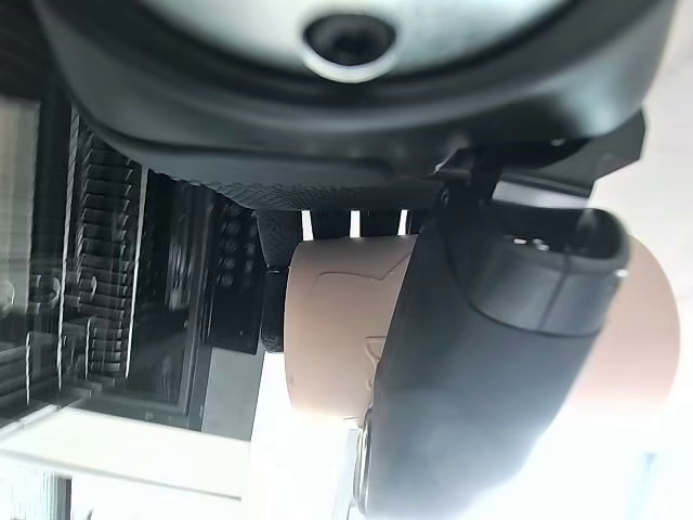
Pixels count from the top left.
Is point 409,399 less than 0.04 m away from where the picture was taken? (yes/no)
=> no
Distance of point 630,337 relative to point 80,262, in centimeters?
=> 59.7 cm
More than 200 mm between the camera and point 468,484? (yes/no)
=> no
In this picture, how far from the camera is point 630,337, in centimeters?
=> 9.1 cm
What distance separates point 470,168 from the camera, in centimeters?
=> 6.3 cm
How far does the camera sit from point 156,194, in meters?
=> 0.464 m
